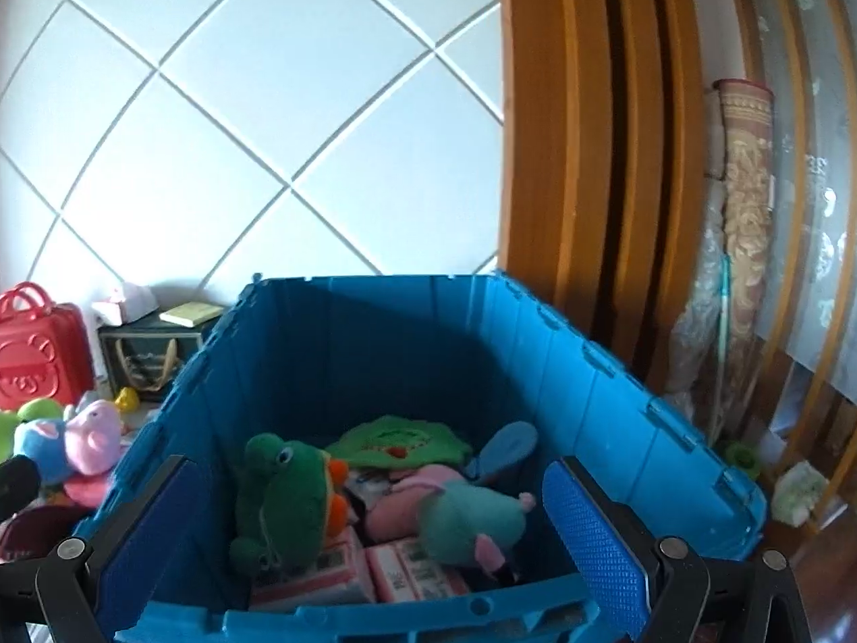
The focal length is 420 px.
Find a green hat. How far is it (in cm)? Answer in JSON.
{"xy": [395, 440], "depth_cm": 56.3}
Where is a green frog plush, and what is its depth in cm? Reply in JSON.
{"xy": [287, 504], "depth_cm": 34.0}
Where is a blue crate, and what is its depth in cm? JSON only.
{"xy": [449, 633], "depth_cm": 15.9}
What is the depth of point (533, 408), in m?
0.494
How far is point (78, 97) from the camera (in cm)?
69.2
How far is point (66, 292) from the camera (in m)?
0.880
